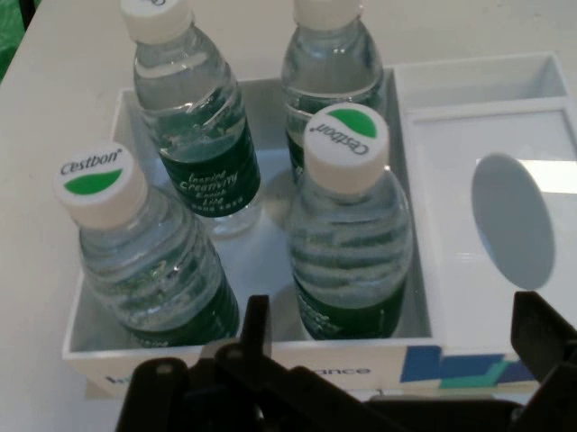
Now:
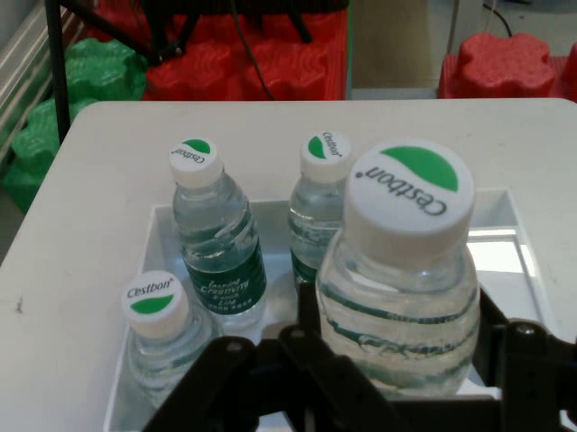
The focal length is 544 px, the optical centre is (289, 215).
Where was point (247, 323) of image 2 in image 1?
[239, 228]
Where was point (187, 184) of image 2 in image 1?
[146, 39]
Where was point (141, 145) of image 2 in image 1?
[114, 31]
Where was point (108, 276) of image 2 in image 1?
hidden
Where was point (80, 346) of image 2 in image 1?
[49, 258]
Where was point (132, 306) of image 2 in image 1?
[67, 185]
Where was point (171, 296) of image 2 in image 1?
[119, 172]
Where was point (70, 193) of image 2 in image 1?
[34, 89]
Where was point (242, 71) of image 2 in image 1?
out of view
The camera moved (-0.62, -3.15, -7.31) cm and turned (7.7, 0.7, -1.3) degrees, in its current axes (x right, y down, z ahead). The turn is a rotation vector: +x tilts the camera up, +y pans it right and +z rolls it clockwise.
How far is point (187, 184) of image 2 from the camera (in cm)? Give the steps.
Match in image 1: (146, 39)
Lens distortion: small
Without the rotation = (146, 39) rotated by (-7.7, -0.7, 1.3) degrees = (147, 113)
Disparity in y = 113 − 184 = -71 px
Pixels from centre = 113 − 215 = -102 px
Depth = (focal length × move down − pixels from centre × move ahead) ÷ disparity = (544 × (-3.15) − (-102) × (-7.31)) ÷ (-71) = (-1713.6 − 745.62) ÷ (-71) = -2459.22 ÷ (-71) = 34.6 cm
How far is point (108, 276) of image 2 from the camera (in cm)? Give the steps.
Match in image 1: hidden, so can't triangulate
Depth ≈ 52.9 cm
